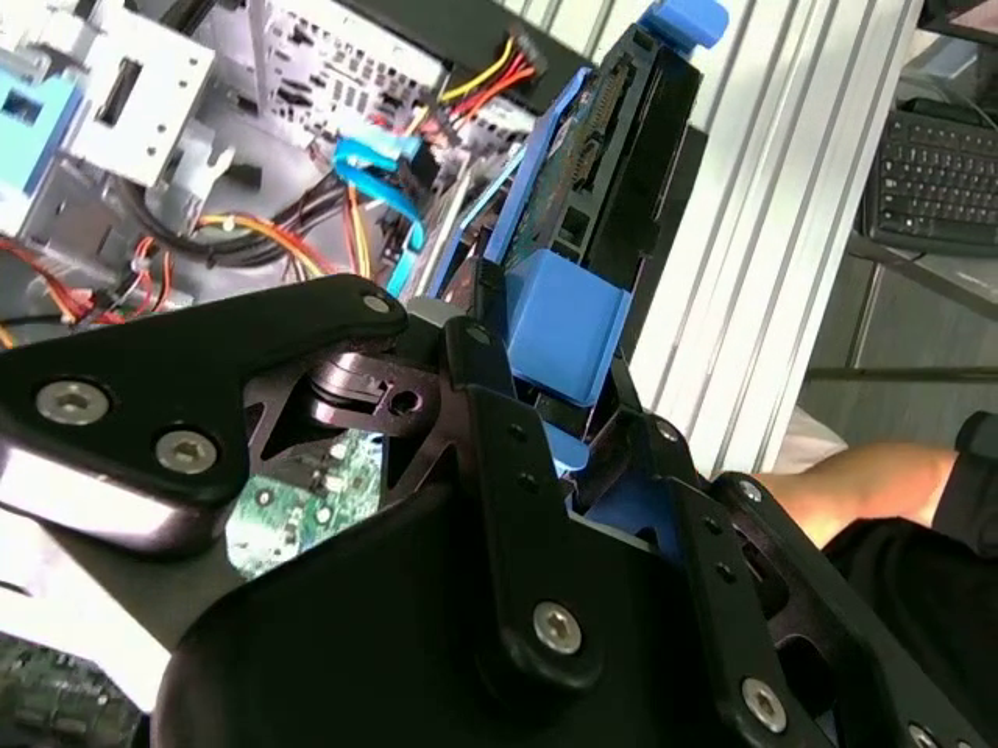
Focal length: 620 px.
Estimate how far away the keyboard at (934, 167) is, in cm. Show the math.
Actual span ≈ 15.9 cm
Opposite edges: (928, 253), (938, 116)
Apparent span = √((938 - 928)² + (253 - 116)²) = 137 px
Depth = focal length · actual span / apparent span = 620 · 15.9 / 137 = 72.0 cm
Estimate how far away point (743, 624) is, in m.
0.08
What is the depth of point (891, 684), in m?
0.08
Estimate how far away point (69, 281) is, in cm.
32.6
